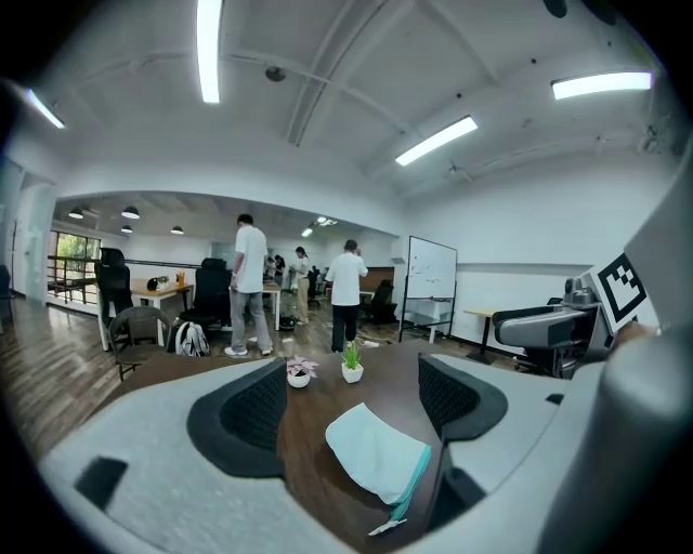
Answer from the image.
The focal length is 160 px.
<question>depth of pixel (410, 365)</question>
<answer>Pixel (410, 365) sits about 0.563 m away.</answer>
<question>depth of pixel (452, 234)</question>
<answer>Pixel (452, 234) sits about 2.797 m away.</answer>
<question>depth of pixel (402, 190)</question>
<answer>Pixel (402, 190) sits about 3.445 m away.</answer>
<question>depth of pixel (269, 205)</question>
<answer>Pixel (269, 205) sits about 2.397 m away.</answer>
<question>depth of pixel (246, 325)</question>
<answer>Pixel (246, 325) sits about 2.573 m away.</answer>
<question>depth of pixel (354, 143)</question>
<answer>Pixel (354, 143) sits about 2.454 m away.</answer>
